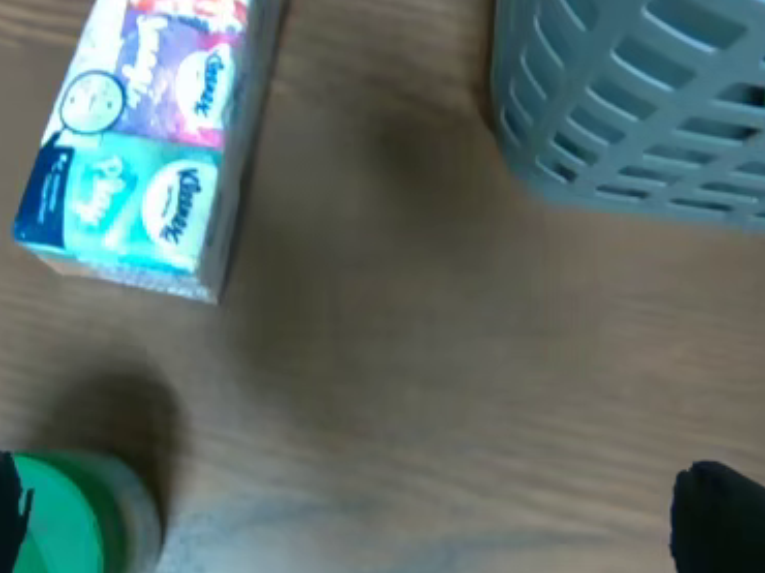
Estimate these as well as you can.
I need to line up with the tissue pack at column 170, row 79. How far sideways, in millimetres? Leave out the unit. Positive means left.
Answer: +72
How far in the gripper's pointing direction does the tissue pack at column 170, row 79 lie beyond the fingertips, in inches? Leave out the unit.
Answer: 8.0
